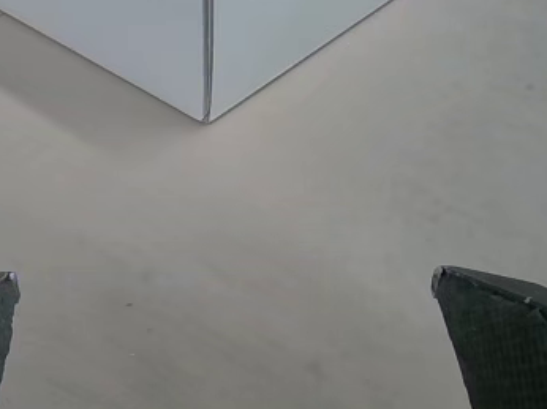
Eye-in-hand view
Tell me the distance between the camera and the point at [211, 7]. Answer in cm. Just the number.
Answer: 19.7
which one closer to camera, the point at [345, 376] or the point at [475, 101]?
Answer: point at [345, 376]
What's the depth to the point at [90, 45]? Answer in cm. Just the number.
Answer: 25.0
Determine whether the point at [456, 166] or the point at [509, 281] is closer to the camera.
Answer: point at [509, 281]
